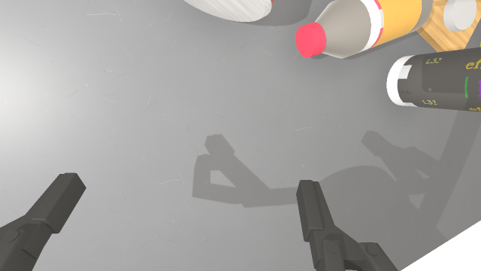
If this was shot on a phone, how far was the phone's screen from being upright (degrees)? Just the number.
68
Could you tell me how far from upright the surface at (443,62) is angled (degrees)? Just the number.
0
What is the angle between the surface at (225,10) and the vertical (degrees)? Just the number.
0
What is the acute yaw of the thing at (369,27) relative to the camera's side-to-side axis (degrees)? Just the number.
19
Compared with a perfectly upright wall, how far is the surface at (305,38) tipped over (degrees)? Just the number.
0
